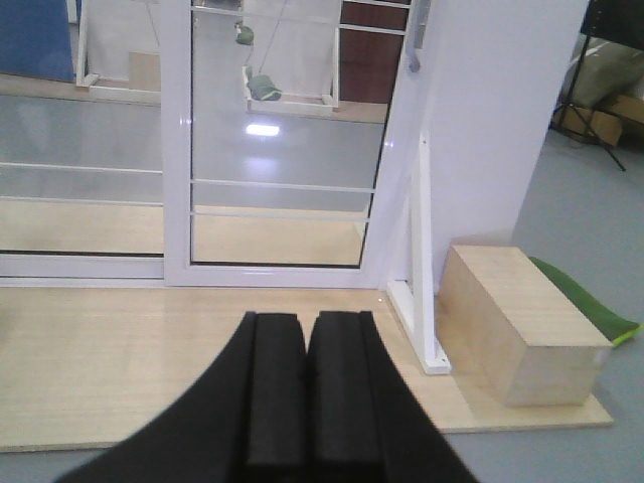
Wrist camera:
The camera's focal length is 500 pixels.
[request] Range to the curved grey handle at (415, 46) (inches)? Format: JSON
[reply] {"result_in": 54.1}
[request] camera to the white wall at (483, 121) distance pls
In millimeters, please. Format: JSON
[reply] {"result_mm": 1527}
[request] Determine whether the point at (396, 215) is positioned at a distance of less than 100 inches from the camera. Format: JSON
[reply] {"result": true}
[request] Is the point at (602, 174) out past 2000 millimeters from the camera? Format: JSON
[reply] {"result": true}
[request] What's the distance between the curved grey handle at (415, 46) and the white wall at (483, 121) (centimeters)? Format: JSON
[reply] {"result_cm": 33.5}
